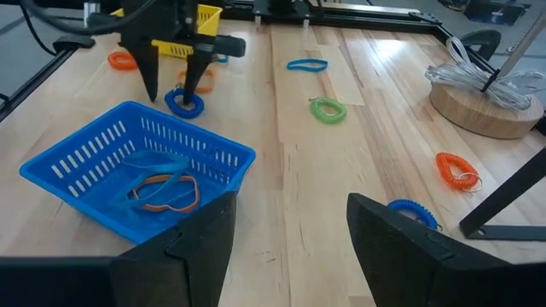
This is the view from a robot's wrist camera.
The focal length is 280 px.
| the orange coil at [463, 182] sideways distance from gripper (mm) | 205 right |
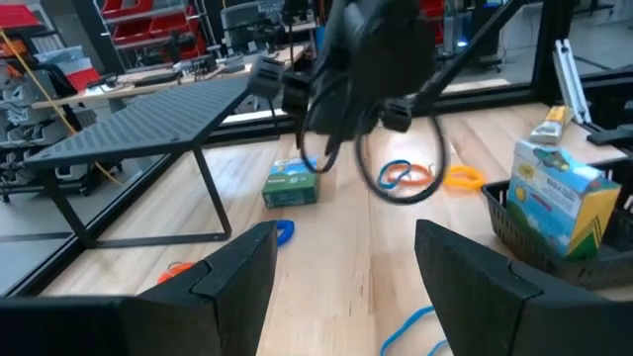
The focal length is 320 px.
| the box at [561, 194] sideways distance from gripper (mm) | 165 right |
